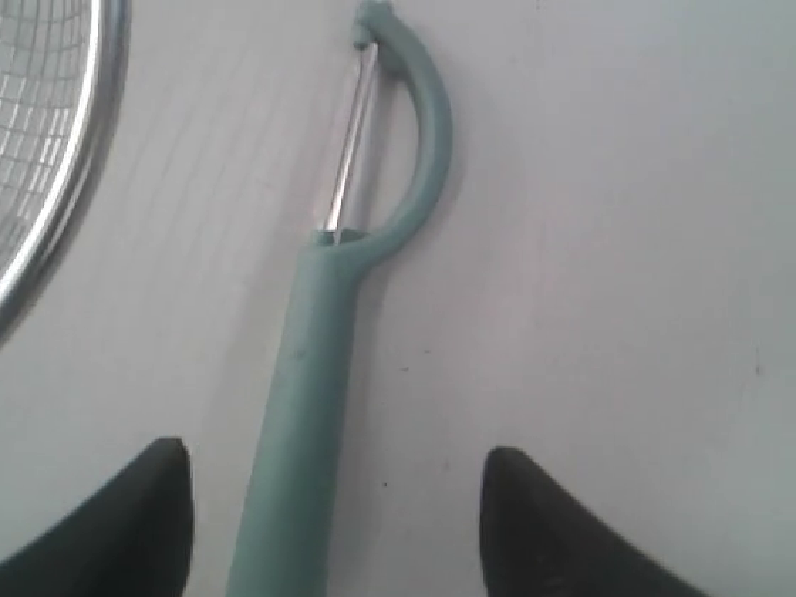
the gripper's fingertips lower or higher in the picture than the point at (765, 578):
higher
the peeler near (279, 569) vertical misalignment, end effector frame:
down: 4.5 cm
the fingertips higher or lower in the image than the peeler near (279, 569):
higher
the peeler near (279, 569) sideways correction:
left: 1.6 cm
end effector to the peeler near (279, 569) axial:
3.7 cm
